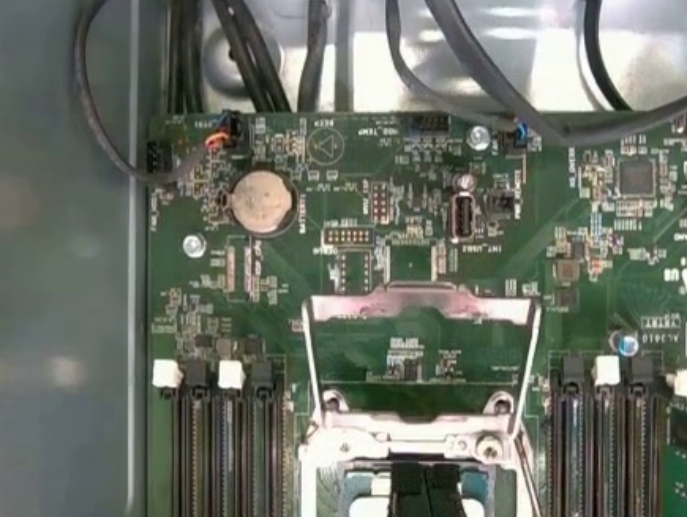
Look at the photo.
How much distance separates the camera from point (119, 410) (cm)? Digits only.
20.3
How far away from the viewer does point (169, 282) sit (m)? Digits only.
0.215
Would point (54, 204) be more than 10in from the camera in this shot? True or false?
false
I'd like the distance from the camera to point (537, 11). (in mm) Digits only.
214
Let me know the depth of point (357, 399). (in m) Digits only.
0.207
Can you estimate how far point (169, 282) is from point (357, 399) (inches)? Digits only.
2.9
